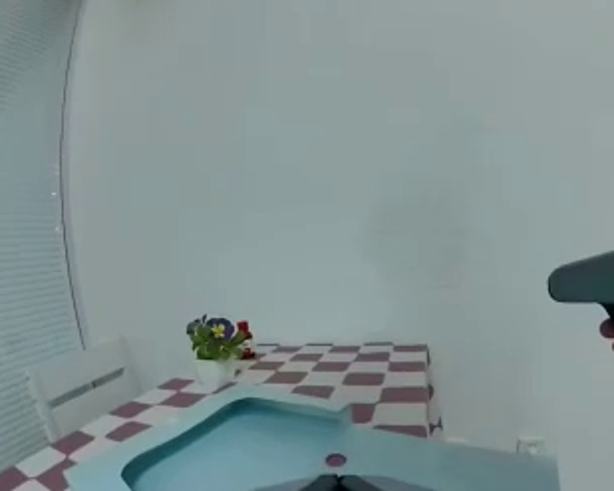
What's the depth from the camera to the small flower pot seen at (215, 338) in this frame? 59.0 centimeters
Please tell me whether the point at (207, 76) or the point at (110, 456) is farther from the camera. The point at (207, 76)
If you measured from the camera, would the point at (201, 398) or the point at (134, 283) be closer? The point at (201, 398)
